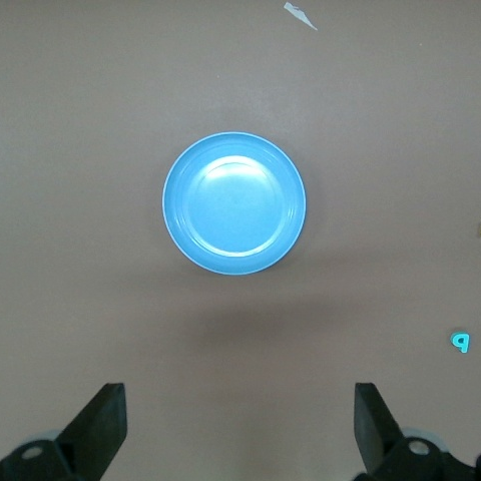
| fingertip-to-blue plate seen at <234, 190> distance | 41.4 cm. |
